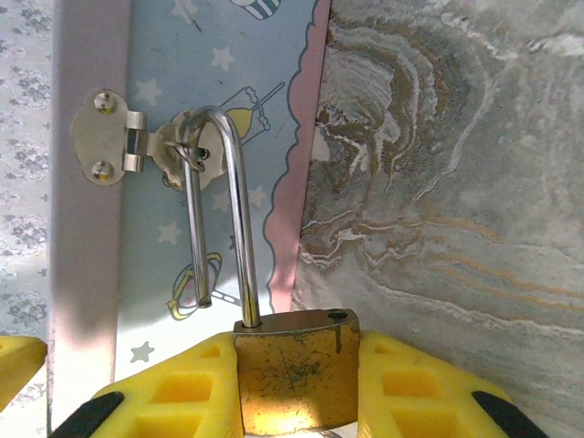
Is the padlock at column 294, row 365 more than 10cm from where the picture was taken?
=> no
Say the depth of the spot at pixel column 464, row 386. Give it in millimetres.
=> 65mm
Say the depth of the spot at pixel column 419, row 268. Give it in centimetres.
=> 8.7cm
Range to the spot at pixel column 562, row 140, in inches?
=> 2.5in
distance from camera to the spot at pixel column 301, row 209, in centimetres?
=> 12.6cm
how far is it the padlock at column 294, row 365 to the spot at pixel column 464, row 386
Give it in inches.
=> 1.3in
